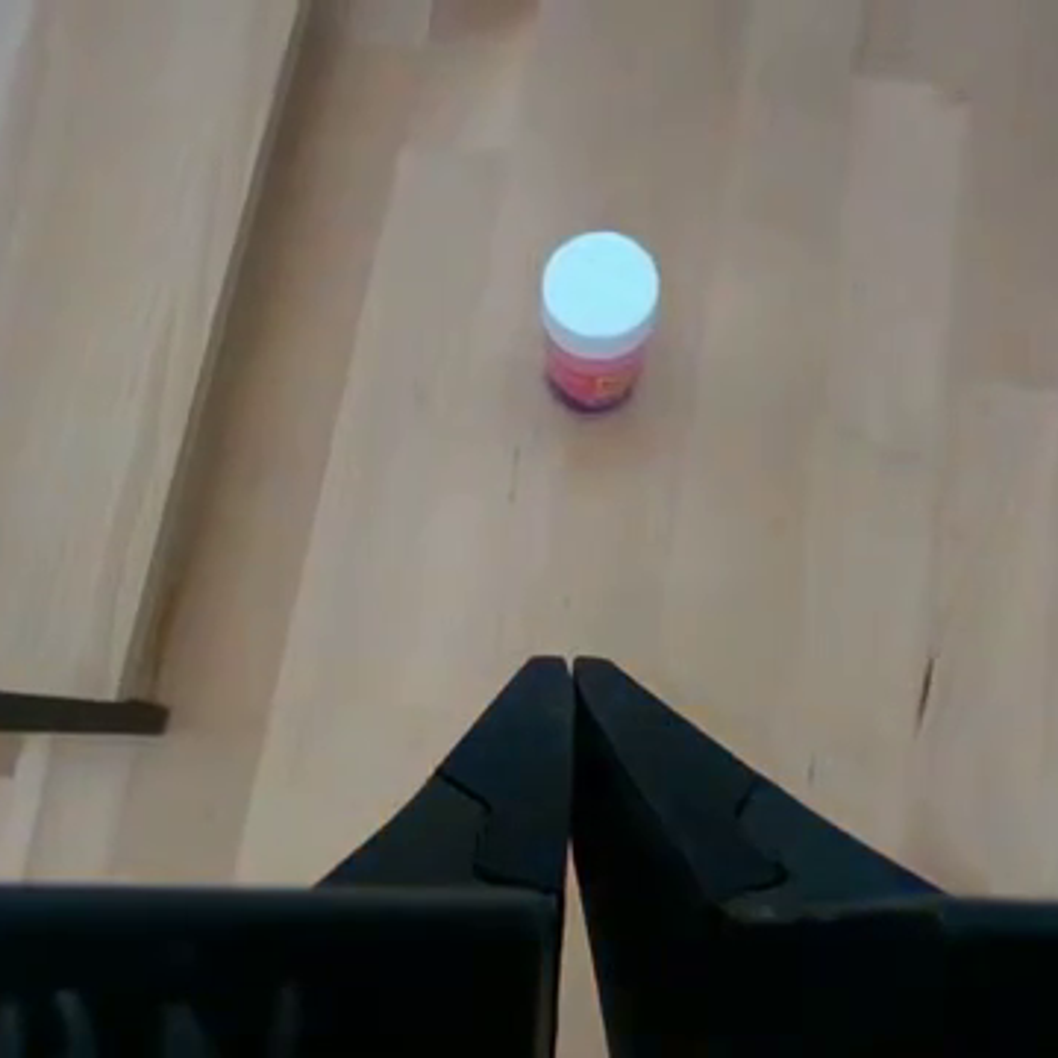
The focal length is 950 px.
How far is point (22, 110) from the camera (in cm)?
38.4
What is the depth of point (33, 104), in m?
0.385
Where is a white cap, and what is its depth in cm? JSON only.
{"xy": [601, 292], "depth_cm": 31.6}
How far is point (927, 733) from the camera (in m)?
0.345
